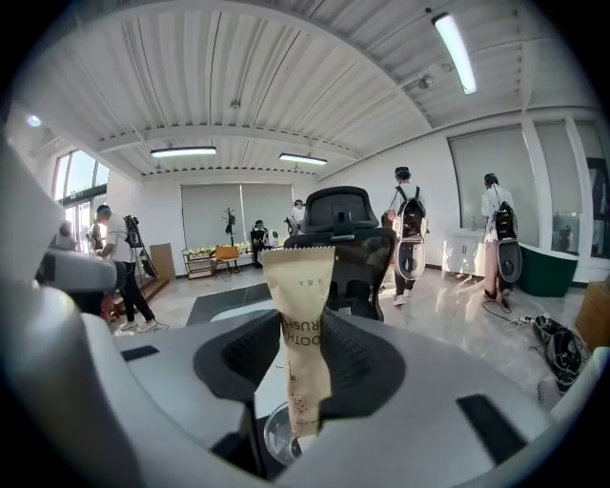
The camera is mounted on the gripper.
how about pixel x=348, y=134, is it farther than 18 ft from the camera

nope

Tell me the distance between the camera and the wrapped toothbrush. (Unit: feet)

0.3 ft from the camera.

